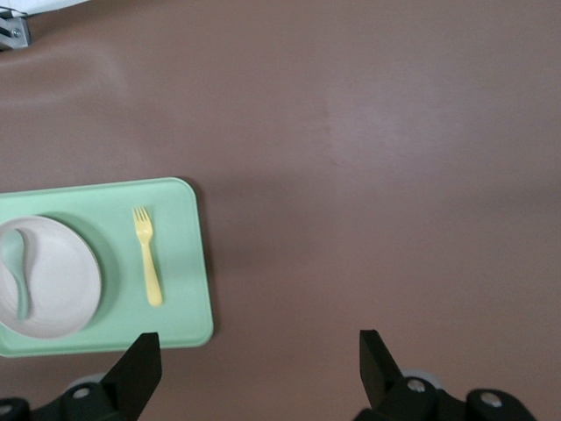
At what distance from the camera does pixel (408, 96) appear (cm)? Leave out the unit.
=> 46.4
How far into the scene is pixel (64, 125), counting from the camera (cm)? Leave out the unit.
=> 49.9
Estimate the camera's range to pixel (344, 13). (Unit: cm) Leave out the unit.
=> 45.2
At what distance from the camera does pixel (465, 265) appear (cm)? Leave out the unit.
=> 49.6
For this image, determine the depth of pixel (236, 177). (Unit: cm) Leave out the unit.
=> 49.7
